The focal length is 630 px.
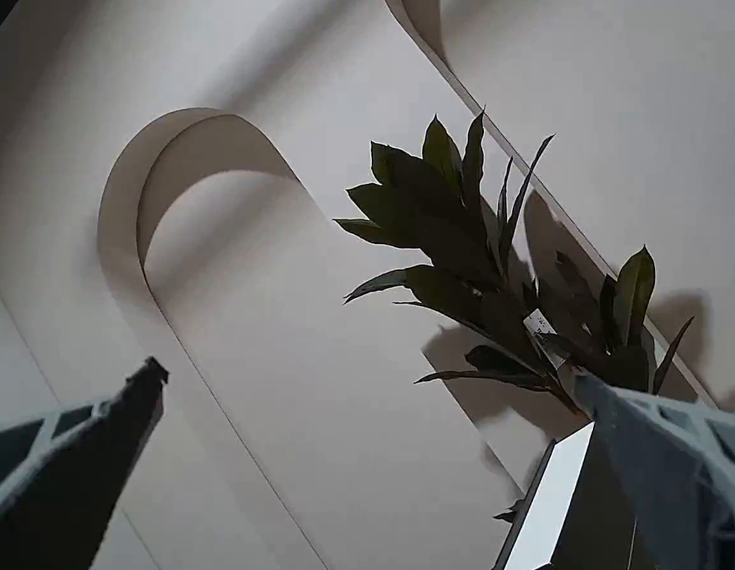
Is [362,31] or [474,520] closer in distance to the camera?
[362,31]

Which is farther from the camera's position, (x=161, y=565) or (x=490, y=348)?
(x=161, y=565)

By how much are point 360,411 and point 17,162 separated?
150.3 centimetres

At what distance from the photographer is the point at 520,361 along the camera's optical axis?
136.7cm

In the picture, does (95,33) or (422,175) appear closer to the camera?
(422,175)

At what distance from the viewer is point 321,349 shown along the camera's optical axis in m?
1.969

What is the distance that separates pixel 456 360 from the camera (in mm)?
1642

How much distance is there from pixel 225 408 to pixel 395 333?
27.25 inches

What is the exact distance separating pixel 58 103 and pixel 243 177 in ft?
2.349

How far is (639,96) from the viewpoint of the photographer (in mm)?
1528

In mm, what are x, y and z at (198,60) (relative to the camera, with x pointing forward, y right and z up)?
(1813, -514, 670)

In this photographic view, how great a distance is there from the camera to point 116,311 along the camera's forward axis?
2.032 metres

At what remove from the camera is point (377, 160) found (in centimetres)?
126.2

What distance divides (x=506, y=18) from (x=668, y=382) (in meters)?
1.039

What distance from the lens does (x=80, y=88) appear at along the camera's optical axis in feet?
6.583

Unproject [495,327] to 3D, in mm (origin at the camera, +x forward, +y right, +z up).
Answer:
(1319, 269, -94)

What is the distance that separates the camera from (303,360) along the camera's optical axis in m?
2.001

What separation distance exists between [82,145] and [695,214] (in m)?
1.887

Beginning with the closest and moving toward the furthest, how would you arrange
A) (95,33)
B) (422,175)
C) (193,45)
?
(422,175) < (193,45) < (95,33)

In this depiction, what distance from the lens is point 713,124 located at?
4.809ft

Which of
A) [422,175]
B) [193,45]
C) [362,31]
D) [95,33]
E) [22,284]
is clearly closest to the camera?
[422,175]

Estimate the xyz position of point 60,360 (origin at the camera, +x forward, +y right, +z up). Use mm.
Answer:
(2152, -1071, -274)

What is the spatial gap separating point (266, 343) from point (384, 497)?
1.996 feet
